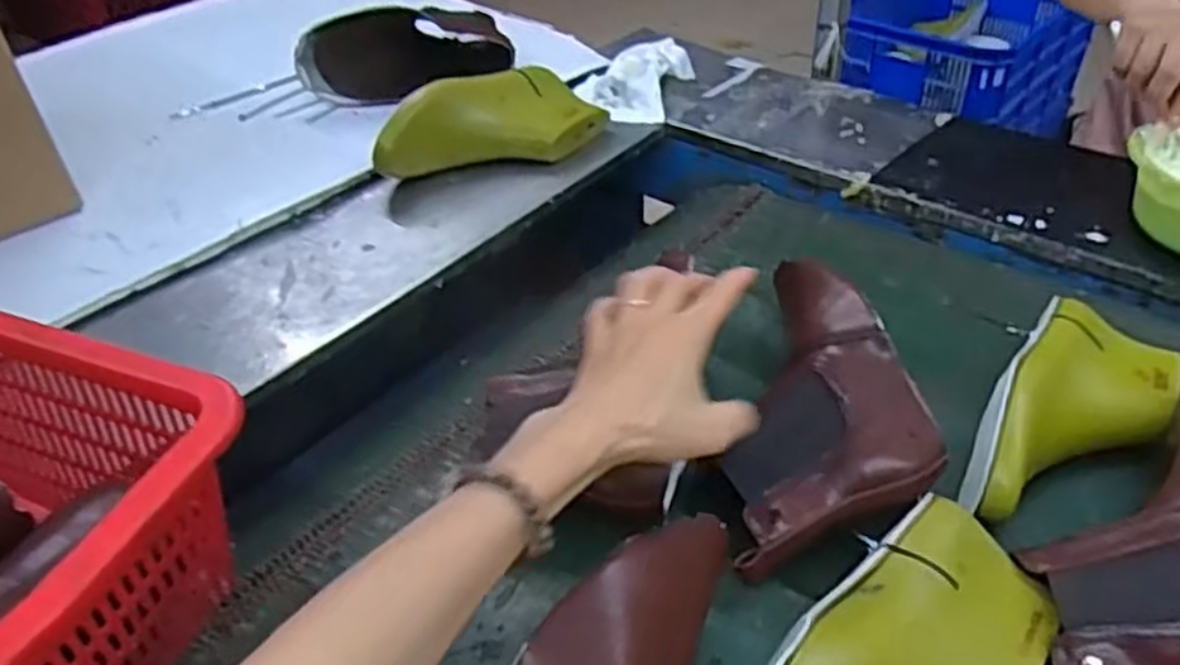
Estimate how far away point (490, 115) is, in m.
0.909
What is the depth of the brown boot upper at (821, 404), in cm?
63.1
